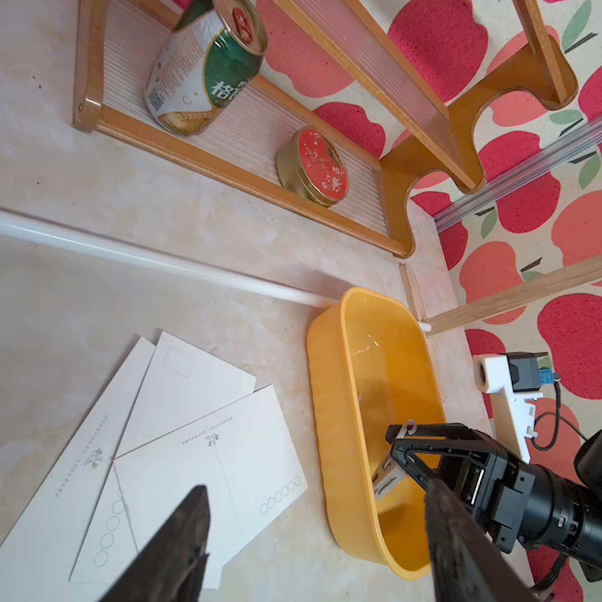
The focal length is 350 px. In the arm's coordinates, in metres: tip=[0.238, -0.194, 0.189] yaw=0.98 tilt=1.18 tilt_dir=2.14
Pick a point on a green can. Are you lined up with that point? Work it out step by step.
Green can: pixel (211, 54)
Going straight down, the gripper lands at: (103, 513)
Error right in the image ≈ -0.037 m (as if seen from straight overhead; perspective puts the point's pixel right of the landing spot)
Error up in the image ≈ 0.282 m
Image right, in the arm's axes = (cos(yaw), sin(yaw)) = (cos(0.98), sin(0.98)) = (0.557, 0.830)
Image up, in the arm's axes = (-sin(yaw), cos(yaw)) = (-0.830, 0.557)
Move = error right × image right + error up × image up = -0.037 × (0.557, 0.830) + 0.282 × (-0.830, 0.557) = (-0.255, 0.126) m
New position = tip + move = (0.238, -0.194) + (-0.255, 0.126) = (-0.017, -0.068) m
Length of the move = √((-0.255)² + 0.126²) = 0.284 m
Lined up (within 0.02 m)? 0.284 ≥ 0.02, so no
